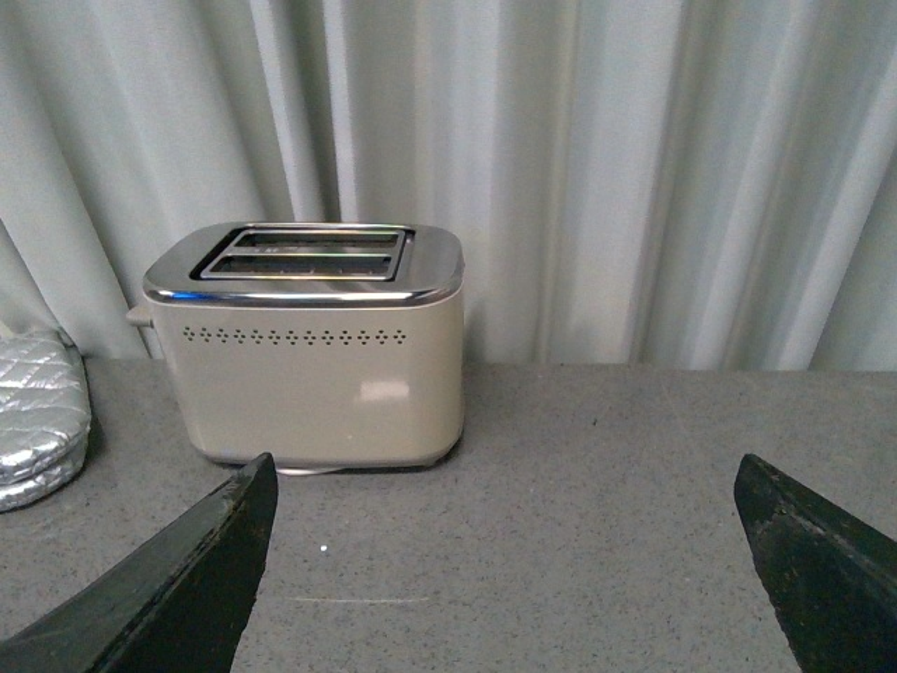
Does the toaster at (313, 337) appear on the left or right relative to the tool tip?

left

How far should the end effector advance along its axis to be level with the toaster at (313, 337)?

approx. 28.3 centimetres

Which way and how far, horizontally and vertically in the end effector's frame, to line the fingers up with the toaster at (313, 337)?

10.9 centimetres left, 13.3 centimetres down

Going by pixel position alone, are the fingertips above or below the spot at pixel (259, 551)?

above

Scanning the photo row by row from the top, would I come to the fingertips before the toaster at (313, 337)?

no

